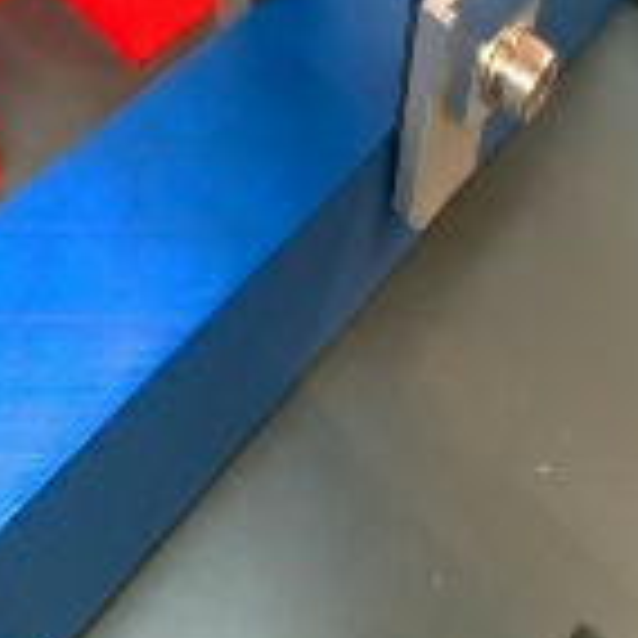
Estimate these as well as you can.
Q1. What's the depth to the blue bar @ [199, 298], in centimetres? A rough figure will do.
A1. 12 cm or so.

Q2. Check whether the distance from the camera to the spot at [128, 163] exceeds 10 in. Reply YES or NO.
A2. NO.

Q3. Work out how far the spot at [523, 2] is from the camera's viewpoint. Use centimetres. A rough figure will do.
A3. Roughly 13 cm from the viewpoint.

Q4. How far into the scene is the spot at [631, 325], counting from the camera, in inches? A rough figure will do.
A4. Its depth is about 6 in.

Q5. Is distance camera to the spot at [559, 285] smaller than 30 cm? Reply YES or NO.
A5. YES.

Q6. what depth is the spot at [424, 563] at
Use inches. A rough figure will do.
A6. It's about 5 in away.

